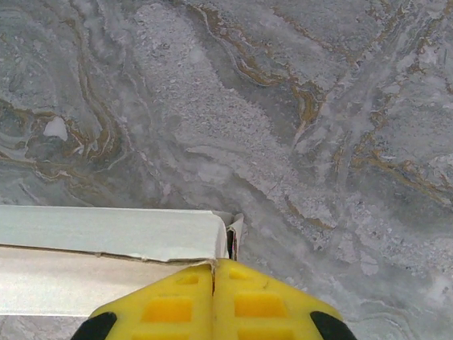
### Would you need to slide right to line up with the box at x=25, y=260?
no

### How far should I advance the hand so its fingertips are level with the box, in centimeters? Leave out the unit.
1.2

